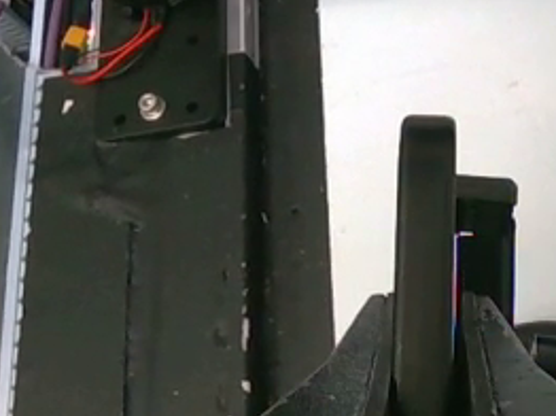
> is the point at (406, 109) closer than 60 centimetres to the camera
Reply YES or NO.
YES
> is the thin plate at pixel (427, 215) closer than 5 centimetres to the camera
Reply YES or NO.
NO
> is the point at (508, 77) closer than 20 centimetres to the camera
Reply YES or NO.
NO
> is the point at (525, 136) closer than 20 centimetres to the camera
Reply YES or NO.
NO
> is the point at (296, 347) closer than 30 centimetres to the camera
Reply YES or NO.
NO
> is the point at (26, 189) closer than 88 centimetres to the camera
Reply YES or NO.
YES
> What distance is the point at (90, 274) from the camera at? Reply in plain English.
43.6 centimetres, roughly.
